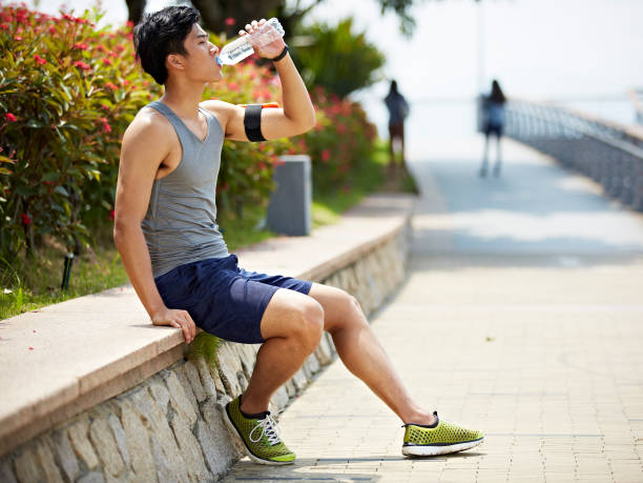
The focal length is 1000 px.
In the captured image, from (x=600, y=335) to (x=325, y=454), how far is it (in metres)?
3.33

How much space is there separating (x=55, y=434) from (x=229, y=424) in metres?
1.35

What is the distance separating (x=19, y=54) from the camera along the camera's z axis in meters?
5.87

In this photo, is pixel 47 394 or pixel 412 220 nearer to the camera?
pixel 47 394

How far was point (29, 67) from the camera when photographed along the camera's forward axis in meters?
5.84

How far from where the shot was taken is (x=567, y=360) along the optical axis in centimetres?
639

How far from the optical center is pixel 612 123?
58.6ft

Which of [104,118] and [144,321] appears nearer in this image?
[144,321]

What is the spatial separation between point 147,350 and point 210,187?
0.91m

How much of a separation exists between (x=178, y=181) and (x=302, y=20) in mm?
20297

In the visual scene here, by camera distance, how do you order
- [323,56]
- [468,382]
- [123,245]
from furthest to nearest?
[323,56], [468,382], [123,245]

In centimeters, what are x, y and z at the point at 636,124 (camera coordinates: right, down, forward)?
(720, -267, 2288)

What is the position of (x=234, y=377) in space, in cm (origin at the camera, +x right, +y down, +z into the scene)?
(-42, 66, 490)

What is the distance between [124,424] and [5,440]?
756 mm

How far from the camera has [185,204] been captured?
13.8ft

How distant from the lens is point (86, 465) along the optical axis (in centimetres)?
327

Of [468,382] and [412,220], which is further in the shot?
[412,220]

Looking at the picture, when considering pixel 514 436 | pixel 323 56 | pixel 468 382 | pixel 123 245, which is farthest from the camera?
pixel 323 56

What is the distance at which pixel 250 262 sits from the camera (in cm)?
693

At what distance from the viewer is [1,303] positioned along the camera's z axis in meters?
5.18

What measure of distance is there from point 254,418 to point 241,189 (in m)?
5.13

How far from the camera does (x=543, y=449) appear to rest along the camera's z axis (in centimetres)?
443

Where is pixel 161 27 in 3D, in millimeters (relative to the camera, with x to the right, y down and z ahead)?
(-678, -903, 4230)
